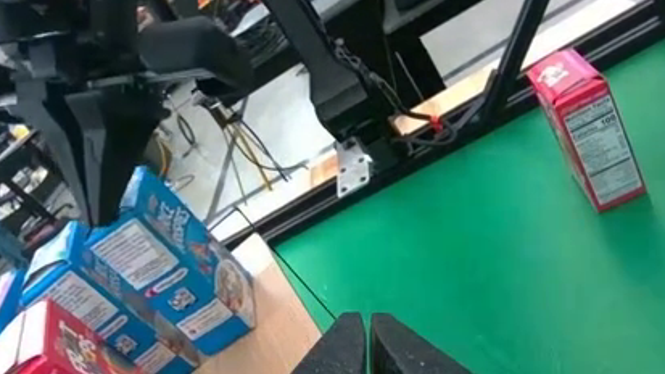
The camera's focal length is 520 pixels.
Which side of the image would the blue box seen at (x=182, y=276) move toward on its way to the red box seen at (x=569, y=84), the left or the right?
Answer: right
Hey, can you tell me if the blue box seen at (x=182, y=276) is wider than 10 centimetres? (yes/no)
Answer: No
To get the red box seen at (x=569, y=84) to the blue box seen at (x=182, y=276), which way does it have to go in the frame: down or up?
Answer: down
